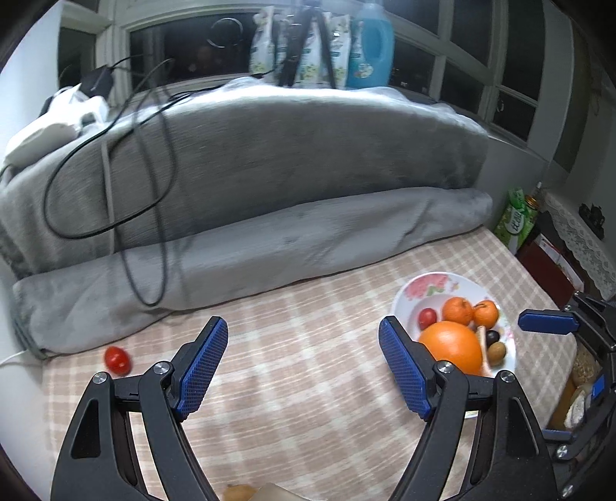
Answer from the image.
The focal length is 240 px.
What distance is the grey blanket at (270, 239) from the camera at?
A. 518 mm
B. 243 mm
B.

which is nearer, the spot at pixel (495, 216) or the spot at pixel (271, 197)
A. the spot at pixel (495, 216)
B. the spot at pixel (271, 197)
B.

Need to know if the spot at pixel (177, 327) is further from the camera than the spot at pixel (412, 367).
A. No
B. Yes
B.

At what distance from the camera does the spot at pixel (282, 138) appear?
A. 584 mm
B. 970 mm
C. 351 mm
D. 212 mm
D.

